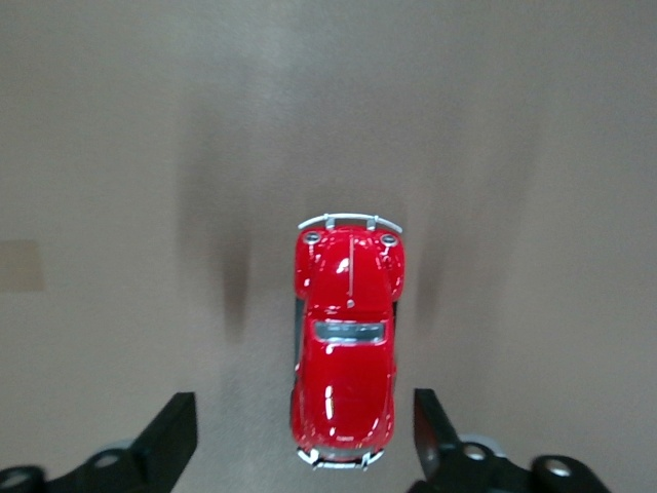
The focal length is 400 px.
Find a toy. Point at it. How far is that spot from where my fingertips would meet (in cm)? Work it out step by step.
Where the fingertips would meet: at (306, 401), depth ≈ 16.4 cm
Toy: at (347, 264), depth ≈ 14.8 cm
Forward = object depth − fingertip depth = 14.8 − 16.4 = -1.6 cm
Right of the fingertips ≈ 1.6 cm
Down from the fingertips ≈ -5.7 cm
Straight-line distance = √(forward² + right² + down²) = √((-1.6)² + 1.6² + (-5.7)²) = 6.1 cm
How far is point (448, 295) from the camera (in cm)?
18.1
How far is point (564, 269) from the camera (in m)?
0.18
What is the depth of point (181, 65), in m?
0.16
